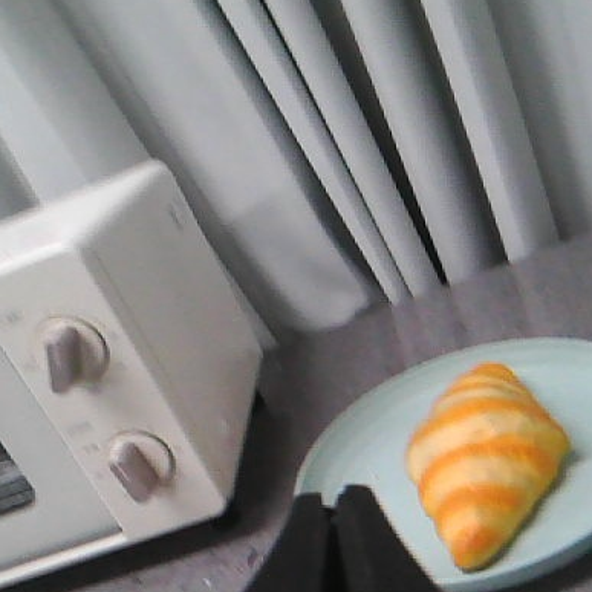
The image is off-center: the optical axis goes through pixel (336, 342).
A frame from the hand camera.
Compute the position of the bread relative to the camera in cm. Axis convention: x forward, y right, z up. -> (36.2, 7.2, -5.5)
